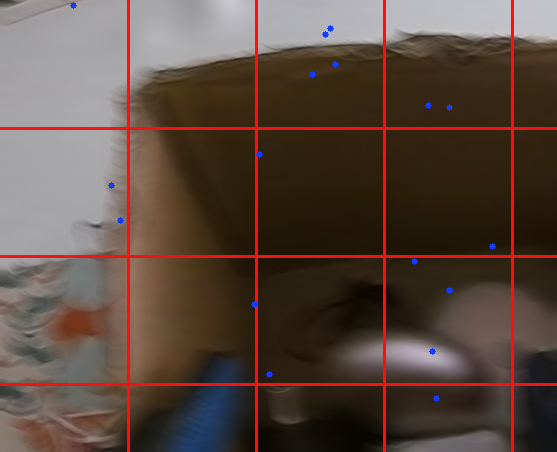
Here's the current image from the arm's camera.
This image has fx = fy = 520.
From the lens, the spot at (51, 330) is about 28.3 centimetres away.
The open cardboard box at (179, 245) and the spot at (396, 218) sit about 10.2 centimetres from each other.
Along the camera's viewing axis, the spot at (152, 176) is 14.0 centimetres out.
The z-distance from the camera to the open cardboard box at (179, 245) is 15.8 centimetres.
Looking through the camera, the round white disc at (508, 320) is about 19.9 centimetres away.
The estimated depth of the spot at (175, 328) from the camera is 14.3 centimetres.
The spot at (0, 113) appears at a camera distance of 37.7 centimetres.
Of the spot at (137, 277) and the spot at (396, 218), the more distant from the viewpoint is the spot at (396, 218).
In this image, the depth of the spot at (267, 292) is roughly 25.8 centimetres.
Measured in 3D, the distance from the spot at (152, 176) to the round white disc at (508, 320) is 15.1 centimetres.
